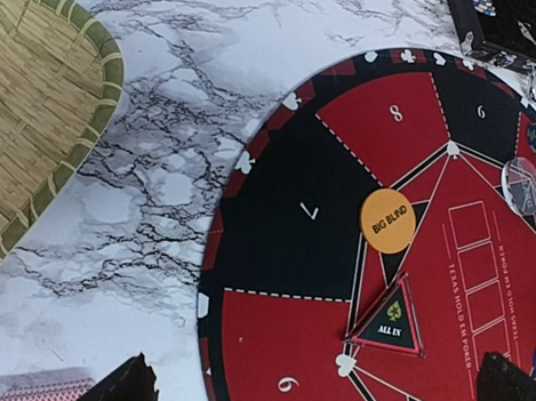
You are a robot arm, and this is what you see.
[request] Holding the gripper still, which way must the orange disc be shifted, right or left as the camera sees it, to end up at the gripper?
[reply] left
[request] Would the horizontal pixel coordinate of the centre be larger than that of the orange disc?
[reply] no
